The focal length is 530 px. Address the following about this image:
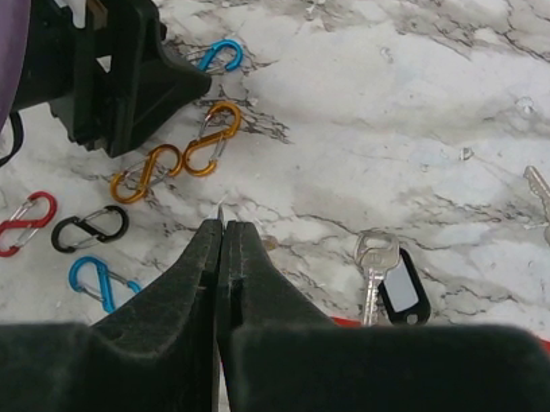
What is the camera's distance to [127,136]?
281 mm

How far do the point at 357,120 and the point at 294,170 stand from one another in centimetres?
4.9

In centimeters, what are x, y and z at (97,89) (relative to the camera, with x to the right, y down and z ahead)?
(-8.8, -5.8, 25.6)

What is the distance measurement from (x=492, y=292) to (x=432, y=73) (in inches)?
5.20

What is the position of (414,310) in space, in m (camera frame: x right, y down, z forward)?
(0.069, 0.051, 0.271)

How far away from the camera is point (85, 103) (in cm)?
25.5

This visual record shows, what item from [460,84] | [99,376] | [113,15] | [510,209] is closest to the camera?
[99,376]

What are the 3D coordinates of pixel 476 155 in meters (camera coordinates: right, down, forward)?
(0.114, -0.029, 0.305)

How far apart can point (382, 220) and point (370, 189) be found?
0.019 m

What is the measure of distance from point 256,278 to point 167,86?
22.1 cm

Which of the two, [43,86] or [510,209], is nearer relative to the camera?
[43,86]

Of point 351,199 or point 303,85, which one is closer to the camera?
point 351,199

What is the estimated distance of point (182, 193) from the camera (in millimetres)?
328

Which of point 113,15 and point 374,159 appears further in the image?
point 374,159

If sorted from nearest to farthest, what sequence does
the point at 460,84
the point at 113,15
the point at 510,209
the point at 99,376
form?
the point at 99,376 < the point at 113,15 < the point at 510,209 < the point at 460,84

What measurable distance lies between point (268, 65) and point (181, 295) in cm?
27.2

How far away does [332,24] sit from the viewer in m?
0.341

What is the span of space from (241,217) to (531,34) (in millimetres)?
206

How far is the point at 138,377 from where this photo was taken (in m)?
0.045

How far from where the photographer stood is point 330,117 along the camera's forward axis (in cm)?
32.5

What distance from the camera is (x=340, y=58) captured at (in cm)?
33.4

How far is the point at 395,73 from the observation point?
0.325 m

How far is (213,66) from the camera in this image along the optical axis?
1.141 feet
